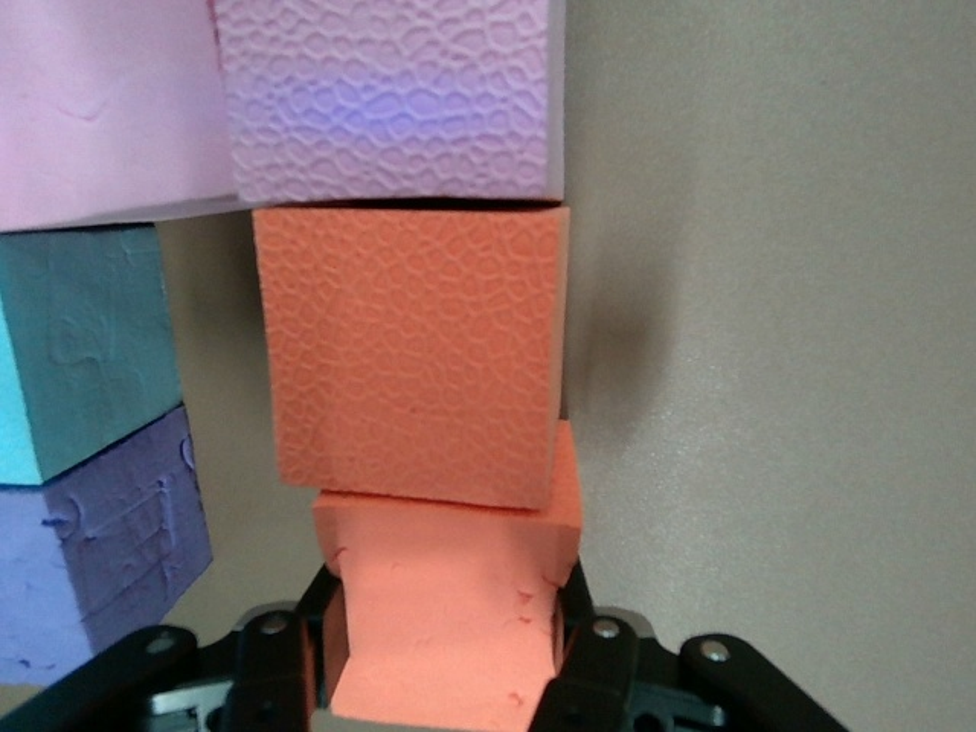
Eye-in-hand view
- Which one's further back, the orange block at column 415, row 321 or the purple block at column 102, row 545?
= purple block
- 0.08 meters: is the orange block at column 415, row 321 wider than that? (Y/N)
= N
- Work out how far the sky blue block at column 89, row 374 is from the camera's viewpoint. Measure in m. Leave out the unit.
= 0.156
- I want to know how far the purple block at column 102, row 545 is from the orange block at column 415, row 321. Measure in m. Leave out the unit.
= 0.121
